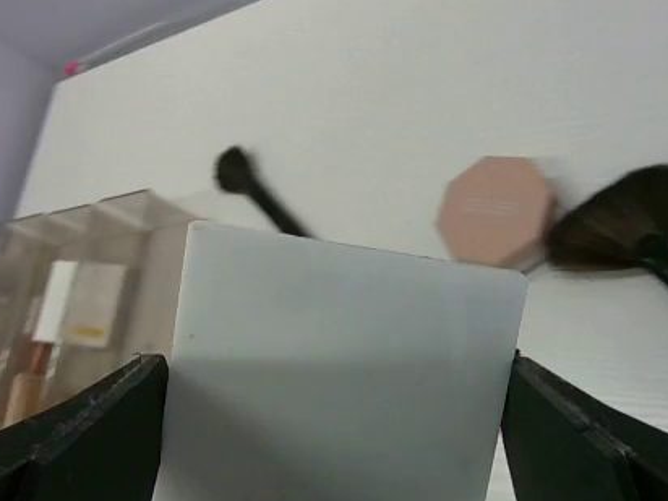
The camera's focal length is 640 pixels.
(1) The spot at pixel <13, 161> and the spot at pixel <158, 253>: which is further from the camera?
Solution: spot at pixel <13, 161>
(2) How far is the slim brush at pixel <253, 190> from me, looking through this camera in inches? No need to be exact.
Solution: 20
(3) Roughly how far is the spot at pixel <196, 419> from the spot at pixel <158, 253> in the actual scene in inches? No need to be exact.
Solution: 18
(4) Is distance camera to the spot at pixel <474, 409> smaller than 2.2 inches? Reply YES or NO.
Solution: NO
